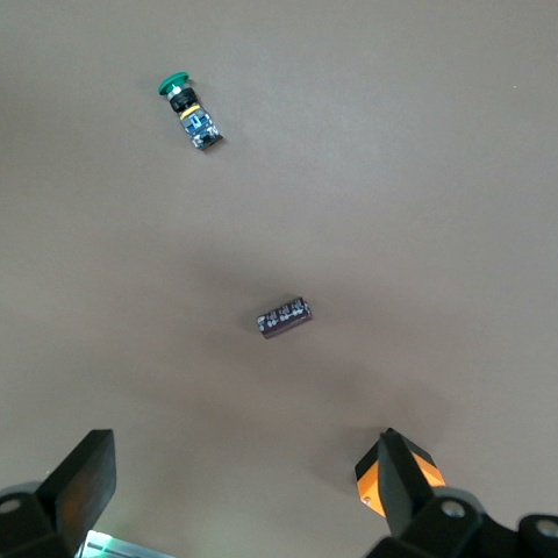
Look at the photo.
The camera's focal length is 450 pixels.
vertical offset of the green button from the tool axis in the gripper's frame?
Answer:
201 mm up
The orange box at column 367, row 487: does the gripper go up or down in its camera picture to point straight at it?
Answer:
down
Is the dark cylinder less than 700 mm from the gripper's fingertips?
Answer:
yes
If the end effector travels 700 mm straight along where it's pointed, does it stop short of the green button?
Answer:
no
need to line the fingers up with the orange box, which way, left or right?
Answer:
right
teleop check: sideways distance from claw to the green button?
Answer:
83 mm to the left
